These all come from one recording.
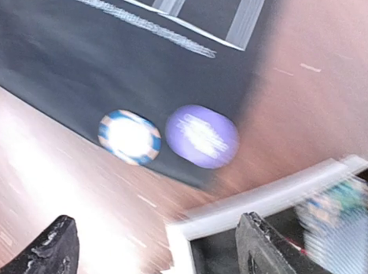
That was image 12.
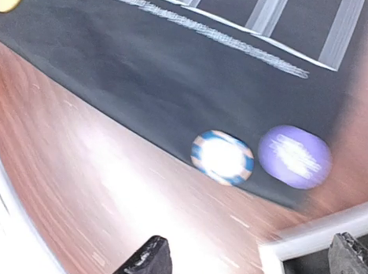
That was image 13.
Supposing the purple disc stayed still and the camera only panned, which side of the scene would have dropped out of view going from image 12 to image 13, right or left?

Right

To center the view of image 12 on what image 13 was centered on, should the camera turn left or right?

Left

